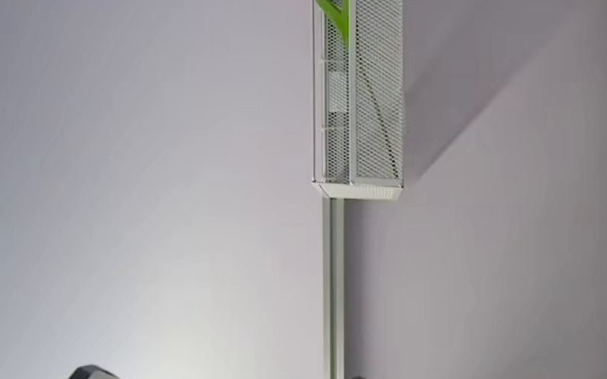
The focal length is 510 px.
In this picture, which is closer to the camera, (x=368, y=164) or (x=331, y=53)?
(x=368, y=164)

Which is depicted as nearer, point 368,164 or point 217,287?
point 368,164

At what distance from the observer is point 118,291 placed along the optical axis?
769mm

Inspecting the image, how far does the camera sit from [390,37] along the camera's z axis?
623 mm

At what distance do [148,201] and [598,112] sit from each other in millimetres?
631

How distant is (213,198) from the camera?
2.490ft

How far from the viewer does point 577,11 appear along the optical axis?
68.8 centimetres

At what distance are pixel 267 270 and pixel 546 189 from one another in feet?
1.323

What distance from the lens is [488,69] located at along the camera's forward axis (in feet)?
2.317

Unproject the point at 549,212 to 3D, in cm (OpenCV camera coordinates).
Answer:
(34.4, 2.4, 66.1)

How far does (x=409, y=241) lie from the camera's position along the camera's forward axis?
0.698 m

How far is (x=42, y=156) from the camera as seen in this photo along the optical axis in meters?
0.810

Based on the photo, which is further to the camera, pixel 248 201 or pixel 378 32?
pixel 248 201

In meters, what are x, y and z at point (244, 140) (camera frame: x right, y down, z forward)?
(-0.069, -0.058, 0.760)

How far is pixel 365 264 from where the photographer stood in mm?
707

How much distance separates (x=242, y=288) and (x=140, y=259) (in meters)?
0.137

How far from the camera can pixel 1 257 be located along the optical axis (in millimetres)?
805

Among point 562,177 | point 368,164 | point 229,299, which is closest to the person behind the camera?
point 368,164

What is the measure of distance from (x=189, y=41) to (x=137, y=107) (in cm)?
10.8

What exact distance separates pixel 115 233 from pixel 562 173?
2.015 ft

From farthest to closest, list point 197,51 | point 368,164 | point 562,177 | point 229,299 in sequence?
1. point 197,51
2. point 229,299
3. point 562,177
4. point 368,164

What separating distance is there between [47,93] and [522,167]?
0.638 metres

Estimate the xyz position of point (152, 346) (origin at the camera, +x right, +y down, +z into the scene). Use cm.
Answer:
(-19.3, 20.2, 75.1)
